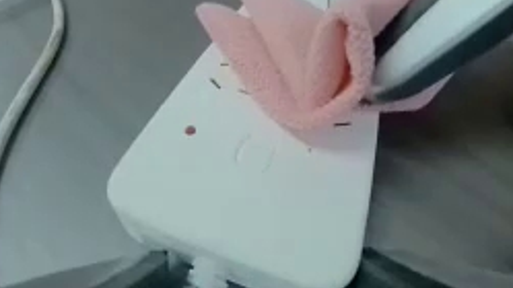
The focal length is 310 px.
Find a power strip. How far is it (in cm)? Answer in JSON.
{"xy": [217, 186], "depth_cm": 9.8}
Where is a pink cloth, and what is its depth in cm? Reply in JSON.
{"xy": [299, 42], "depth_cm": 12.2}
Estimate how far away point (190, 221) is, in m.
0.09
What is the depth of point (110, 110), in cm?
15.3
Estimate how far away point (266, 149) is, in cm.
11.0
